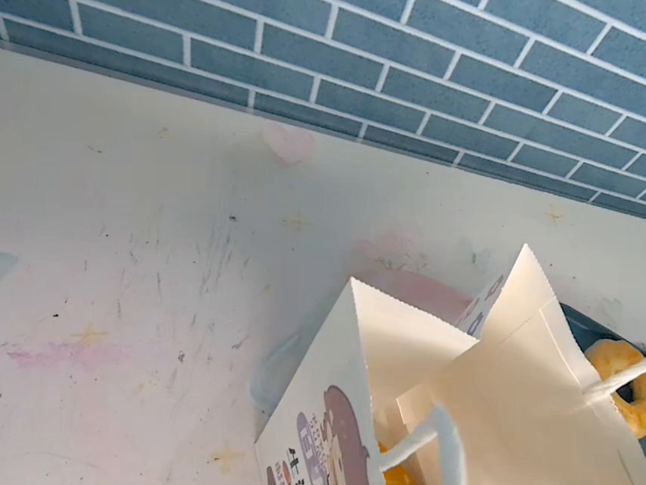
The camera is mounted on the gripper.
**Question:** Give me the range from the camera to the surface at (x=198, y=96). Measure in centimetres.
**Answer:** The range from the camera to the surface at (x=198, y=96) is 58.9 centimetres.

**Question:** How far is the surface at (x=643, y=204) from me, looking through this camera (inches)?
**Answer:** The surface at (x=643, y=204) appears at a camera distance of 26.4 inches.

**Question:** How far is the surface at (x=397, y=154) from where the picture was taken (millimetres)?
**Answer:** Seen from the camera, the surface at (x=397, y=154) lies at a depth of 600 millimetres.

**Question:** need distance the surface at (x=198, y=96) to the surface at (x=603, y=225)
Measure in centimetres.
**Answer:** distance from the surface at (x=198, y=96) to the surface at (x=603, y=225) is roughly 51.4 centimetres

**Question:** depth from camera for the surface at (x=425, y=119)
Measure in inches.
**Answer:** Looking through the camera, the surface at (x=425, y=119) is about 23.2 inches away.

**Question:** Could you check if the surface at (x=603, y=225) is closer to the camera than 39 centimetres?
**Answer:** No

